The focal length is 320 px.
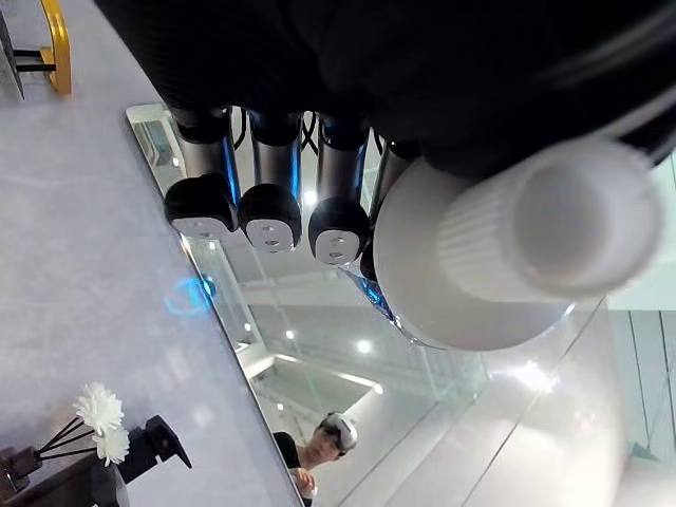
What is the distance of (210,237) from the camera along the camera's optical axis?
117mm

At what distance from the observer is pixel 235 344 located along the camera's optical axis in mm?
461

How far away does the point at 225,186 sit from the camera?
0.111 meters

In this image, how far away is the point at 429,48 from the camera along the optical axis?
0.159 ft

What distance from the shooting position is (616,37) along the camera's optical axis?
0.042m

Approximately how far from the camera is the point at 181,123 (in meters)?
0.100

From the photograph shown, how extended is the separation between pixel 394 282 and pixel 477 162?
0.041 metres

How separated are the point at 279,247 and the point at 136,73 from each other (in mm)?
440

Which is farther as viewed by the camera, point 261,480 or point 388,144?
point 261,480

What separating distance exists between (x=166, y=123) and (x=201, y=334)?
28.2cm

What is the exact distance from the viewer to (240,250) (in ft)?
1.791

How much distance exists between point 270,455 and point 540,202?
529 mm

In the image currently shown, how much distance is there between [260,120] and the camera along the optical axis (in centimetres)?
9.5

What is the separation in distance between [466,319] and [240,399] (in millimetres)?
446

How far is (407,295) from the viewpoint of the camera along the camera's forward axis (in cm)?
9.1

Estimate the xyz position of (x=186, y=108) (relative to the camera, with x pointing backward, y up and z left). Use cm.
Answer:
(-8.9, 4.2, 4.5)

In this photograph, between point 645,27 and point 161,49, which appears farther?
point 161,49

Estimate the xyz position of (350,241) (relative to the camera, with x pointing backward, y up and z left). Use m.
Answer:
(-0.103, 0.006, -0.001)

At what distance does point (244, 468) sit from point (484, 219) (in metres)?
0.514

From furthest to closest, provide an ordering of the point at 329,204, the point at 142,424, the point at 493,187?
1. the point at 142,424
2. the point at 329,204
3. the point at 493,187

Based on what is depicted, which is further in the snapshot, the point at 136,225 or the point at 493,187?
the point at 136,225

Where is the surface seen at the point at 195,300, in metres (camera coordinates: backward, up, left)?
(-0.428, -0.054, 0.203)

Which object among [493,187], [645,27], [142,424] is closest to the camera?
[645,27]
